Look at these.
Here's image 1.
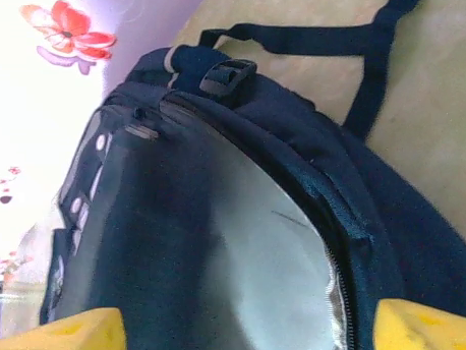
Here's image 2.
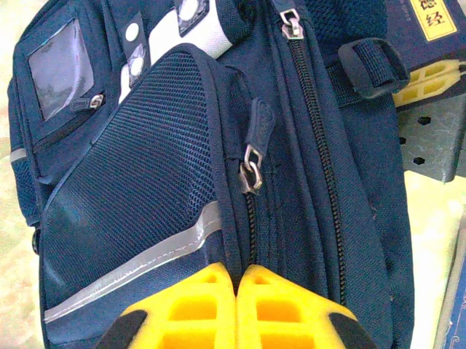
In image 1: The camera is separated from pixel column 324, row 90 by 314 mm.
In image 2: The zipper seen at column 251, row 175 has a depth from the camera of 105 mm.
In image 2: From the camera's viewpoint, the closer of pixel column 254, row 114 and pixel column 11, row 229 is pixel column 254, row 114.
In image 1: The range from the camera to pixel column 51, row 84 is 538 mm.
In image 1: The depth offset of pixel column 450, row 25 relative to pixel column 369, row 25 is -39 mm.
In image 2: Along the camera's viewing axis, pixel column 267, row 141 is 110 mm out.
